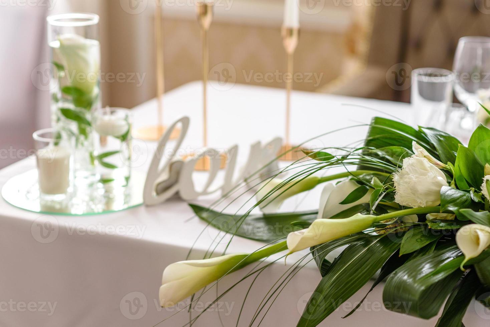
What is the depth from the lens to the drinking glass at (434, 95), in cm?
191.3
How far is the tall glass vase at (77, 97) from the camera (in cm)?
164.1
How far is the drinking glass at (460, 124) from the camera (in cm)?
187.9
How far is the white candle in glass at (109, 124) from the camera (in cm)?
161.5
